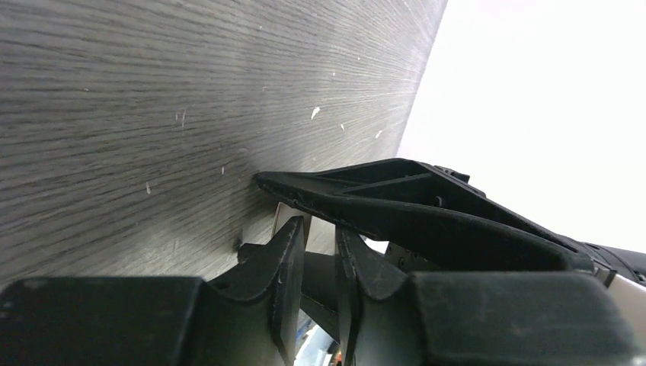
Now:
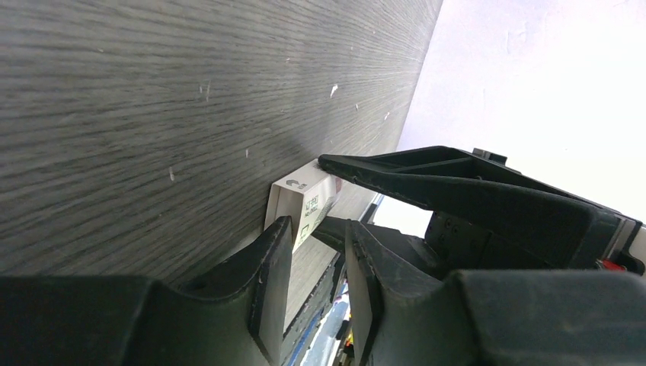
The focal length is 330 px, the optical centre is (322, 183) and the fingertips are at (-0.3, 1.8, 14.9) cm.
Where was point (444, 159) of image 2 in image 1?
[401, 176]
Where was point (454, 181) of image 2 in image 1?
[407, 208]
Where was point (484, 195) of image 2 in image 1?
[441, 227]
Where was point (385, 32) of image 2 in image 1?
[371, 57]
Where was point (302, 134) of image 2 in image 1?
[282, 153]
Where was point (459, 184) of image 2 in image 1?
[412, 212]
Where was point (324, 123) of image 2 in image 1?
[306, 142]
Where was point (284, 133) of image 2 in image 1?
[262, 152]
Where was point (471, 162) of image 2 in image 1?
[431, 180]
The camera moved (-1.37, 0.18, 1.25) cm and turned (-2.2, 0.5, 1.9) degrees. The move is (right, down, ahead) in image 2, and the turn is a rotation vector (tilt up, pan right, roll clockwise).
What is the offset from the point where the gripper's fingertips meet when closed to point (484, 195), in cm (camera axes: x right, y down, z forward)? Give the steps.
Same point in image 1: (441, 227)
Lens distortion: small
Corrected for the turn = (441, 227) rotated by (2.2, -0.5, -1.9) degrees = (438, 210)
Parallax in x = 438 - 484 = -46 px
Pixels from centre = 438 - 322 = 116 px
Depth = (focal length * move right - pixels from centre * move ahead) / parallax = (330 * (-1.37) - 116 * 1.25) / (-46) = (-452.1 - 145) / (-46) = -597.1 / (-46) = 13.0 cm
Right of the camera = (x - centre x) * depth / focal length = (484 - 322) * 13.0 / 330 = 6.4 cm
Down from the camera = (y - centre y) * depth / focal length = (195 - 183) * 13.0 / 330 = 0.5 cm
Offset = (right, down, depth) - fingertips = (6.4, 0.5, 13.0) - (-0.3, 1.8, 14.9) = (6.7, -1.3, -1.9) cm
Between the fingers? no
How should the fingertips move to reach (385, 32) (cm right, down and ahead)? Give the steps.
Same point in image 1: (371, 57)
Lens distortion: small
Corrected for the turn = (371, 57) rotated by (2.2, -0.5, -1.9) degrees = (364, 41)
Parallax in x = 364 - 385 = -21 px
Pixels from centre = 364 - 322 = 42 px
Depth = (focal length * move right - pixels from centre * move ahead) / parallax = (330 * (-1.37) - 42 * 1.25) / (-21) = (-452.1 - 52.5) / (-21) = -504.6 / (-21) = 24.0 cm
Right of the camera = (x - centre x) * depth / focal length = (385 - 322) * 24.0 / 330 = 4.6 cm
Down from the camera = (y - centre y) * depth / focal length = (32 - 183) * 24.0 / 330 = -11.0 cm
Offset = (right, down, depth) - fingertips = (4.6, -11.0, 24.0) - (-0.3, 1.8, 14.9) = (4.9, -12.8, 9.1) cm
Between the fingers? no
